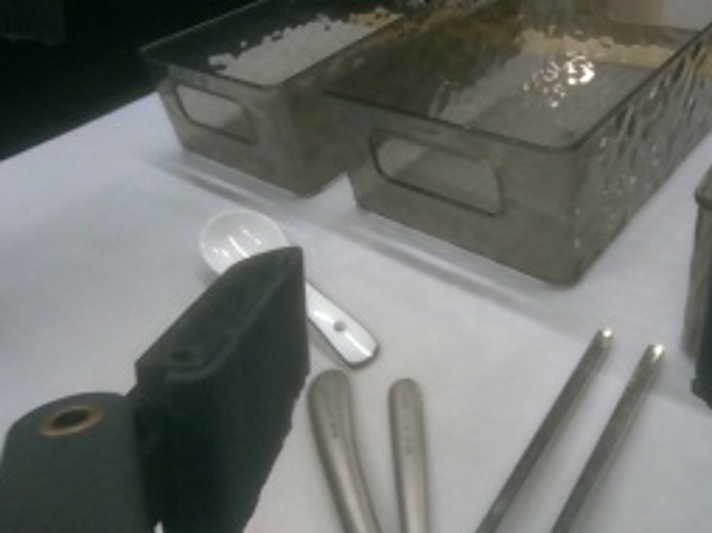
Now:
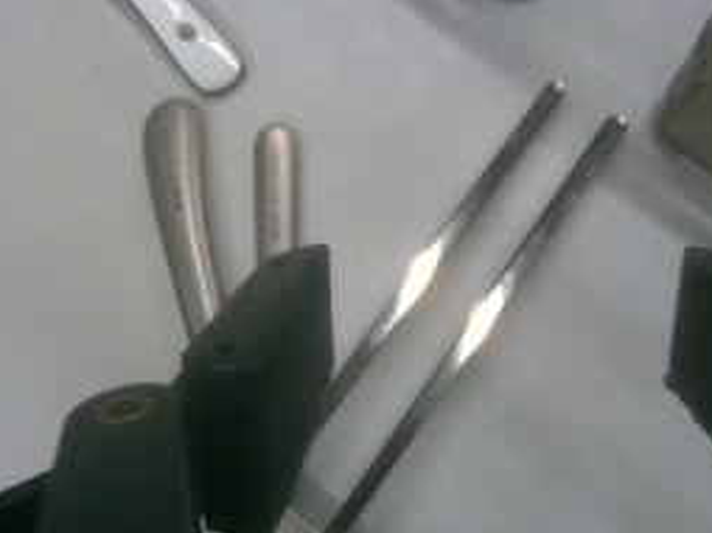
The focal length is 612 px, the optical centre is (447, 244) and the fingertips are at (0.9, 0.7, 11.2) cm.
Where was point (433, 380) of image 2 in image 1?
out of view
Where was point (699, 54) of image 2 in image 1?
[694, 283]
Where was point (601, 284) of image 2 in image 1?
[675, 463]
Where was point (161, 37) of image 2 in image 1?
[322, 331]
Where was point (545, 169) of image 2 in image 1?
[607, 388]
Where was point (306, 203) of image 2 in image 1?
[430, 430]
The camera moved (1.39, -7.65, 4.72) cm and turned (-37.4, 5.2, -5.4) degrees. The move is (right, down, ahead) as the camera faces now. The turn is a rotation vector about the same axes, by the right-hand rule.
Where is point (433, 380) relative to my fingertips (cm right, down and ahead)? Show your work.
In image 1: out of view, so can't triangulate
Estimated depth ≈ 17.2 cm
Right of the camera = (x - centre x) * depth / focal length = (433 - 447) * 17.2 / 612 = -0.4 cm
Down from the camera = (y - centre y) * depth / focal length = (380 - 244) * 17.2 / 612 = 3.8 cm
From the fingertips = (right, down, depth) - fingertips = (-0.4, 3.8, 17.2) - (0.9, 0.7, 11.2) = (-1.3, 3.1, 6.0) cm
If I closed now, would that point be between the fingertips? no
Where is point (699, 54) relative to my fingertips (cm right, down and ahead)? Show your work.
In image 1: (694, 283)
Lens distortion: small
Corrected for the turn = (694, 283) rotated by (37.4, -5.2, 5.4) degrees = (684, -131)
Disparity in y = -131 - 54 = -185 px
Pixels from centre = -131 - 244 = -375 px
Depth = (focal length * move down - pixels from centre * move ahead) / disparity = (612 * (-7.65) - (-375) * 4.72) / (-185) = (-4681.8 - (-1770)) / (-185) = -2911.8 / (-185) = 15.7 cm
Right of the camera = (x - centre x) * depth / focal length = (699 - 447) * 15.7 / 612 = 6.5 cm
Down from the camera = (y - centre y) * depth / focal length = (54 - 244) * 15.7 / 612 = -4.9 cm
From the fingertips = (right, down, depth) - fingertips = (6.5, -4.9, 15.7) - (0.9, 0.7, 11.2) = (5.6, -5.6, 4.5) cm
If I closed now, would that point be between the fingertips? no
